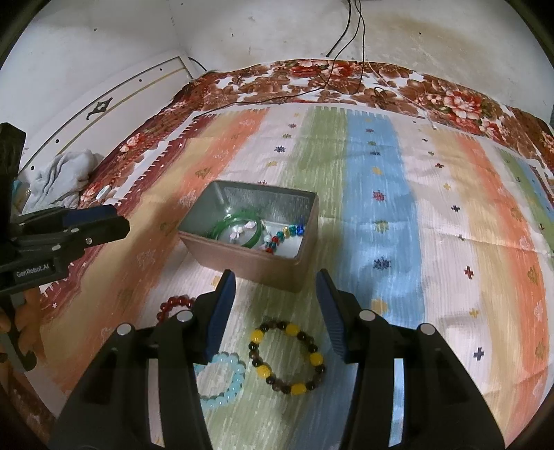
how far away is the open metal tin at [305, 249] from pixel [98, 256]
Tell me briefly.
The estimated distance from the open metal tin at [305, 249] to pixel [98, 256] is 15.0 inches.
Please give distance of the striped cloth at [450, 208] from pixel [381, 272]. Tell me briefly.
The direct distance between the striped cloth at [450, 208] and pixel [381, 272] works out to 7.2 inches.
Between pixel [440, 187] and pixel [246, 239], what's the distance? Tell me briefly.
The actual distance between pixel [440, 187] and pixel [246, 239] is close to 13.4 inches.
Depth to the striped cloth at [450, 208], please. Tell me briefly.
The estimated depth of the striped cloth at [450, 208] from the camera is 10.2 inches.
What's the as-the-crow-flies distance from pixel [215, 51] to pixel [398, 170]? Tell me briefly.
The distance from pixel [215, 51] to pixel [398, 170] is 43.8 inches.
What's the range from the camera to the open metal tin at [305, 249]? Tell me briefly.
The open metal tin at [305, 249] appears at a camera distance of 7.8 inches.
